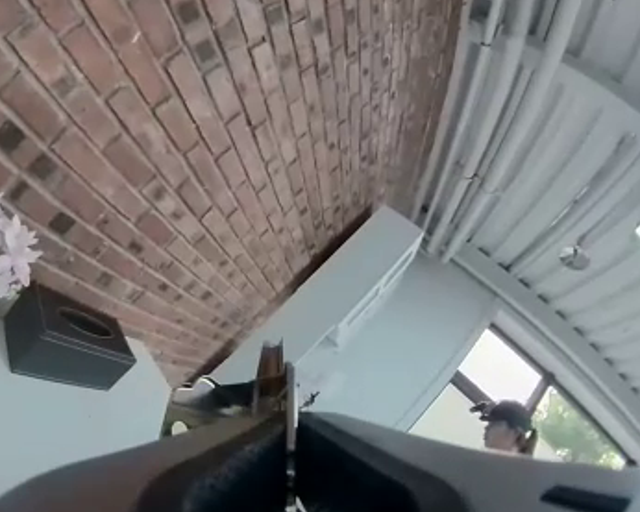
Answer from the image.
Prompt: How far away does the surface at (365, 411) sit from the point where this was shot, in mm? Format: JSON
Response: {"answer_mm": 2075}

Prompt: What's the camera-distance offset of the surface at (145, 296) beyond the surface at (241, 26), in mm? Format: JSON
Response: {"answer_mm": 226}

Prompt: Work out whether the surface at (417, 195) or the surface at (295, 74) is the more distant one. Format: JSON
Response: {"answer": "surface at (417, 195)"}

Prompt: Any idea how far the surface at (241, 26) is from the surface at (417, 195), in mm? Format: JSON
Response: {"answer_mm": 1911}

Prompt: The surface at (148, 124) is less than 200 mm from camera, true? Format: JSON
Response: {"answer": false}

